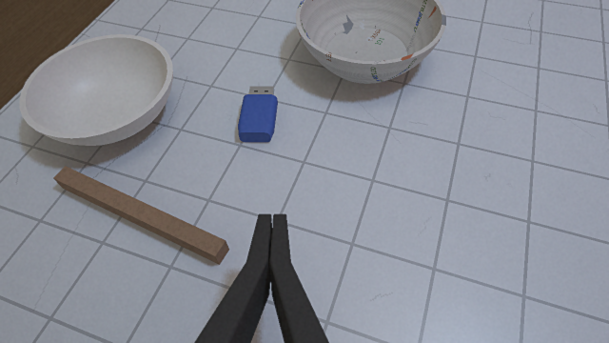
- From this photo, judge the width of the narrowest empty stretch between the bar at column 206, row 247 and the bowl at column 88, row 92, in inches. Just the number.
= 0.4
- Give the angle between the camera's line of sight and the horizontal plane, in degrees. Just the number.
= 54
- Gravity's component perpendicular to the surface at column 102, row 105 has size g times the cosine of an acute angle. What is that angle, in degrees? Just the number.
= 0
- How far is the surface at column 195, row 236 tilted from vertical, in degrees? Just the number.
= 90
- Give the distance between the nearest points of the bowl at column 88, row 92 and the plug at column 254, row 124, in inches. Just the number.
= 1.5
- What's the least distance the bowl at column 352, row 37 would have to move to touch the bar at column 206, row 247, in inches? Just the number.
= 4.3
